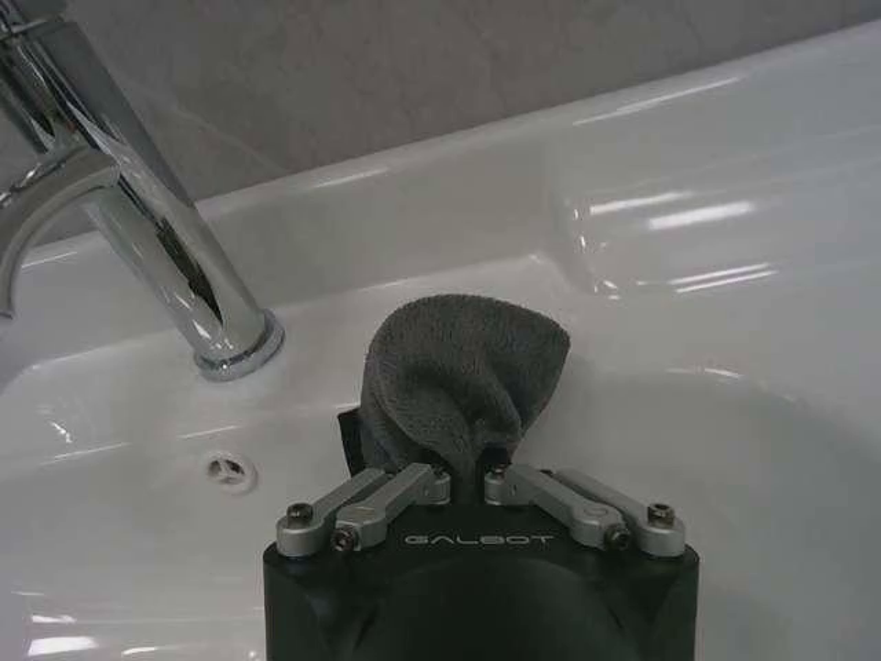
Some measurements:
(1) How much jaw opening does the drain require?
Solution: approximately 0.028 m
(2) what depth is the tap at (102, 165) at
Solution: approximately 0.216 m
